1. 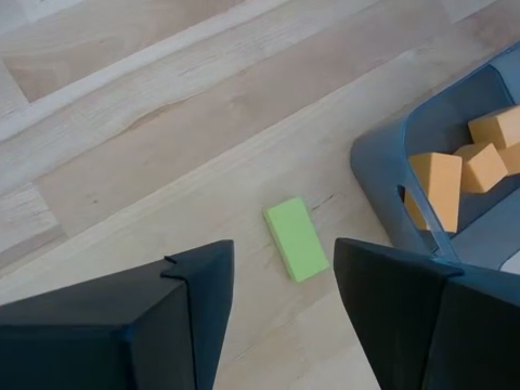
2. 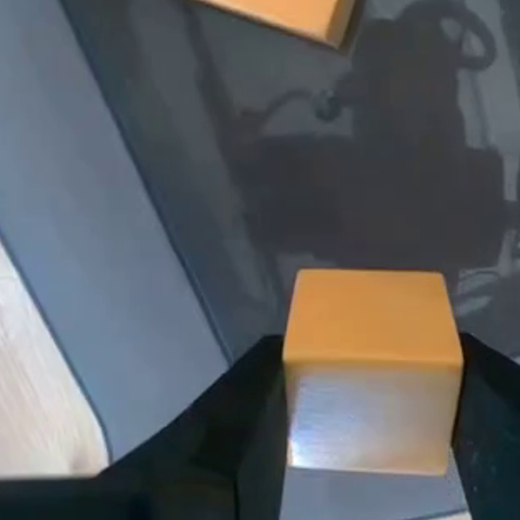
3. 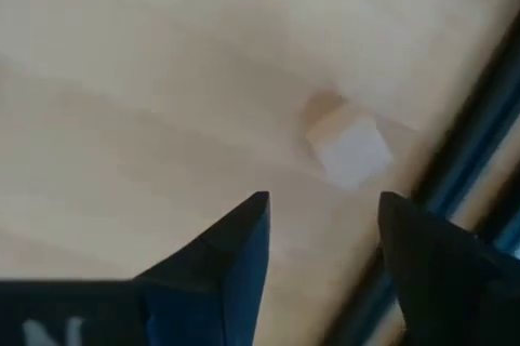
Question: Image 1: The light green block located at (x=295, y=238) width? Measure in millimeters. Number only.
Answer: 32

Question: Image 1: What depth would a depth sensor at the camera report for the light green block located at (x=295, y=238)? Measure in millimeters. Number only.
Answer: 265

